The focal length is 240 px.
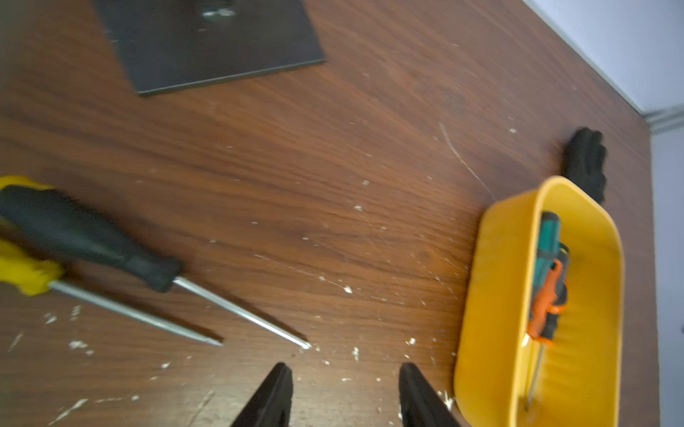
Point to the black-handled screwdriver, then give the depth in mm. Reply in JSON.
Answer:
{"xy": [86, 237], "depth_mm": 124}

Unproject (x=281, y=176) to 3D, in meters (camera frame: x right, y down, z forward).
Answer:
(-0.049, -0.040, 0.191)

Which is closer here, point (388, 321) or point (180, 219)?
point (180, 219)

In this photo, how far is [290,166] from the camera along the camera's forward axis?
19.4 centimetres

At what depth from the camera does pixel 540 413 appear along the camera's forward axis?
268 millimetres

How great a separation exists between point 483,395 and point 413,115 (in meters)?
0.248

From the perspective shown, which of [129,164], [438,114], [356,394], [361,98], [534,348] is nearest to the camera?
[129,164]

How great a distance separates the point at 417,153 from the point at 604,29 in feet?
1.438

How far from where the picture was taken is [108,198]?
0.146m

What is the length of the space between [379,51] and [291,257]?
0.212 m

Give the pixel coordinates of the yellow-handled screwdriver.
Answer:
(25, 272)

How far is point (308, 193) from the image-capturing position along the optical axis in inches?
7.83

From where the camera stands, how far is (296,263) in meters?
0.189

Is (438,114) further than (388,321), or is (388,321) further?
(438,114)

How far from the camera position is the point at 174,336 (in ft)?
0.502

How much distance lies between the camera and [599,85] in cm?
45.3

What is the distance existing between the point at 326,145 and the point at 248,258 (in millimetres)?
109

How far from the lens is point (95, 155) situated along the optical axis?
14.5 cm

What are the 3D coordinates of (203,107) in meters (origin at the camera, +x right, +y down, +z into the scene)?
(-0.100, -0.082, 0.172)

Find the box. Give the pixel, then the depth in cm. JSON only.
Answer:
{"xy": [492, 295], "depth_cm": 21.4}
